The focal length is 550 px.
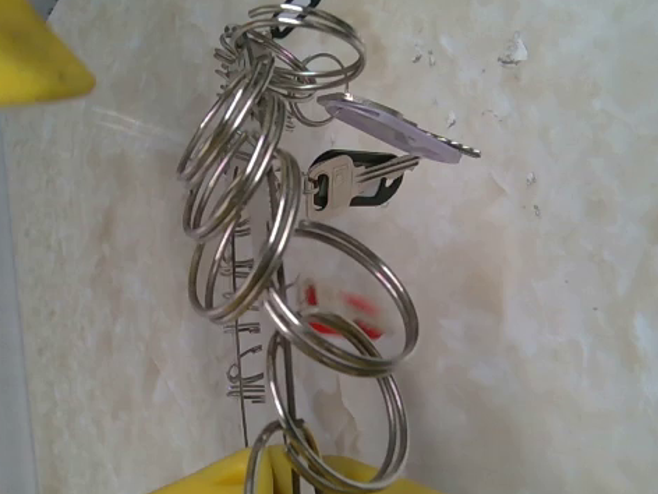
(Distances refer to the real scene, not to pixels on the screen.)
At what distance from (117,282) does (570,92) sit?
39.9 cm

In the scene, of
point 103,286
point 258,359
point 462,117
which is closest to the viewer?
point 462,117

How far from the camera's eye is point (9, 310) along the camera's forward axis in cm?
66.0

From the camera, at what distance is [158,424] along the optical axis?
429 mm

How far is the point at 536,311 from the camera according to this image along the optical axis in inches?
9.96

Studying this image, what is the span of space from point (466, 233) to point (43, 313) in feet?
1.664

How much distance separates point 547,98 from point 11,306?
0.659 meters

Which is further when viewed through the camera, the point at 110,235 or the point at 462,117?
the point at 110,235

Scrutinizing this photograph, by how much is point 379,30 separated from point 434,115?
7.1cm

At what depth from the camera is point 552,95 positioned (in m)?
0.262

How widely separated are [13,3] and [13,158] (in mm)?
720

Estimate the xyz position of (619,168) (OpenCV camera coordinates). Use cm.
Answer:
(12.2, -3.3, 24.0)

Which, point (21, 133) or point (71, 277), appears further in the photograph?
point (21, 133)

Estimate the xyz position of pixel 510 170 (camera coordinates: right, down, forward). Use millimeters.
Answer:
(86, -36, 270)

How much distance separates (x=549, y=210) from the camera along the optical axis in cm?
25.6

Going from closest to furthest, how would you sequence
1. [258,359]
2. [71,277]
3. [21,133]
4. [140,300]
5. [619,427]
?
[619,427]
[258,359]
[140,300]
[71,277]
[21,133]

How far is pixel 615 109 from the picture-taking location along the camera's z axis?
244 mm

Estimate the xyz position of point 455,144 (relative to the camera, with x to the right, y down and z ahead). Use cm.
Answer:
(6.3, -5.1, 28.5)

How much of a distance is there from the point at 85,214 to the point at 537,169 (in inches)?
17.83

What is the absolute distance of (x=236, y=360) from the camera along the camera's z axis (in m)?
0.378

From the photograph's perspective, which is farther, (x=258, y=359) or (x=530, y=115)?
(x=258, y=359)

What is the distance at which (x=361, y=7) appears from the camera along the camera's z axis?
1.130ft

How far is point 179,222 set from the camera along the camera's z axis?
0.443 metres
